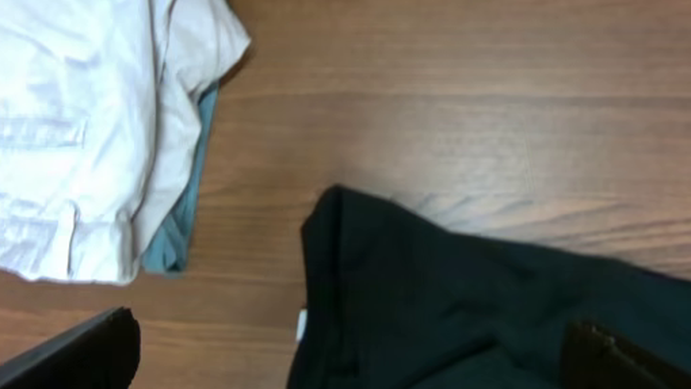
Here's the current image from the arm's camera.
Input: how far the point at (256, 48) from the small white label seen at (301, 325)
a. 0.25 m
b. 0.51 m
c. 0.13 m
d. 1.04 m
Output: a
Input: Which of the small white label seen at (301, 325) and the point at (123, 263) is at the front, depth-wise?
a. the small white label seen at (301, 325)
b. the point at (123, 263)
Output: b
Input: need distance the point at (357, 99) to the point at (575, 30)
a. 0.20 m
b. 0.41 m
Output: a
